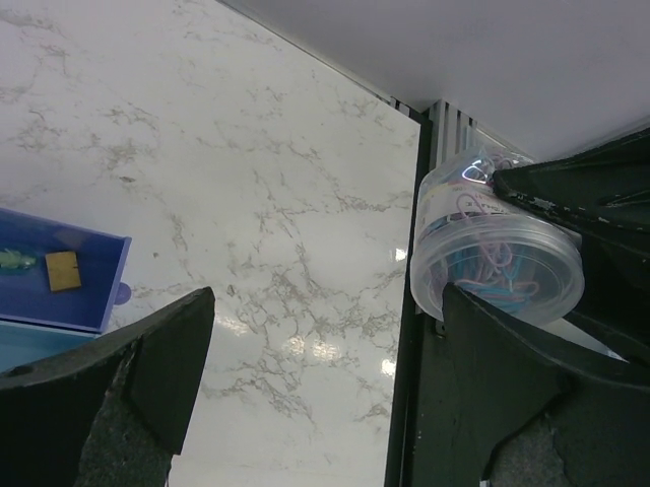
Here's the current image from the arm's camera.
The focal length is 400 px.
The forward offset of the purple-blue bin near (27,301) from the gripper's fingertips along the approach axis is 90 mm.
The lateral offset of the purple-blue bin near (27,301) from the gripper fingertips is 247 mm left.
